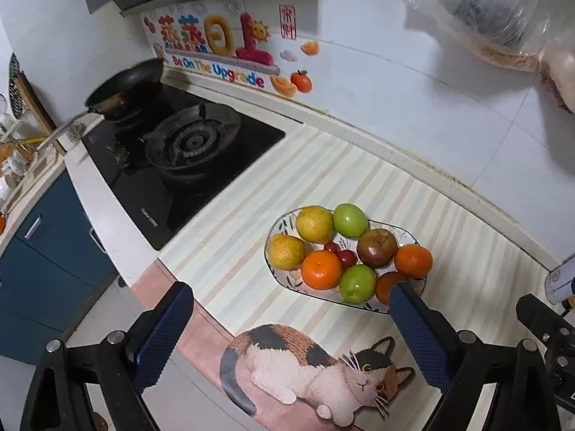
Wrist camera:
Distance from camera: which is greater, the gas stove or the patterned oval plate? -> the gas stove
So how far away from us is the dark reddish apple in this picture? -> around 14.7 inches
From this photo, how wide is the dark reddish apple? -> around 2.6 inches
